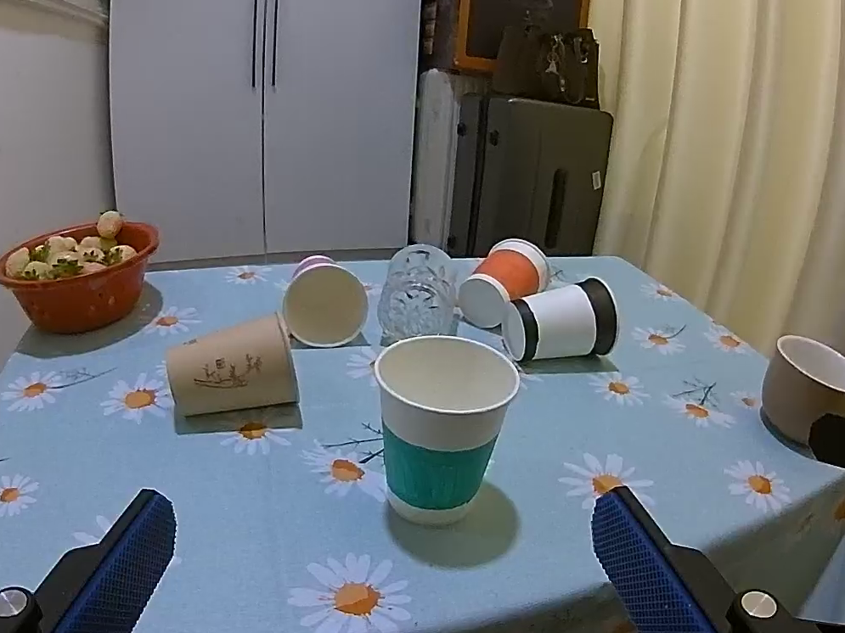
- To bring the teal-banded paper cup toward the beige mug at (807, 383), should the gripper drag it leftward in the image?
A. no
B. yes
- A
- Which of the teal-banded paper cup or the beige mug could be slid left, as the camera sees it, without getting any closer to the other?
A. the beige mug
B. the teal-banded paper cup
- B
